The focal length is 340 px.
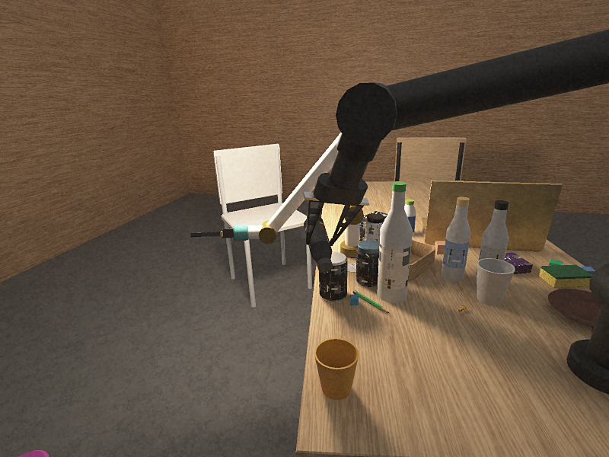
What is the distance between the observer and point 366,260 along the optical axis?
913 mm

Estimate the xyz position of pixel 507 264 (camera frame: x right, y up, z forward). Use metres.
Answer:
(0.501, -0.089, 0.849)

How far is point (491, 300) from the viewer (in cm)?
84.0

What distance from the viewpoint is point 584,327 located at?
0.759 meters

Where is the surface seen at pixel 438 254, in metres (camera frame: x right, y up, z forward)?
(0.434, -0.083, 1.117)

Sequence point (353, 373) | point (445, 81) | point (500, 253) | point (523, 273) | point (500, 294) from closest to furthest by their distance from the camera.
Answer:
point (445, 81)
point (353, 373)
point (500, 294)
point (500, 253)
point (523, 273)

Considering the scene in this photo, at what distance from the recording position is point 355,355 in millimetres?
604

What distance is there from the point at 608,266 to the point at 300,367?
4.025 feet

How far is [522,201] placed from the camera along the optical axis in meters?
1.047

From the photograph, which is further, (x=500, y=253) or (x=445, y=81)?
(x=500, y=253)

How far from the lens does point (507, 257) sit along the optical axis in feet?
3.362

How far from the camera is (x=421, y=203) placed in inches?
63.37

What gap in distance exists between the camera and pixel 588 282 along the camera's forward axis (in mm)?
902

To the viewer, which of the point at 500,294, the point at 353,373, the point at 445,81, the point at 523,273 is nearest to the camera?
the point at 445,81

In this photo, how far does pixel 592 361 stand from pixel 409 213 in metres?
0.685

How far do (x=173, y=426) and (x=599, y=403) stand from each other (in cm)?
130.0

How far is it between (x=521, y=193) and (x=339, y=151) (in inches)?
29.86

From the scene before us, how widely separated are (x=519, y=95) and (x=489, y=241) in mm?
501

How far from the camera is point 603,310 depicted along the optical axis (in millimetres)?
597

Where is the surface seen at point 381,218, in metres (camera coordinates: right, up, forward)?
(0.242, 0.032, 1.087)

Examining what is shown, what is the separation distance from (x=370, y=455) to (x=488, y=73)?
22.43 inches

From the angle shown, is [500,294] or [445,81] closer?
[445,81]
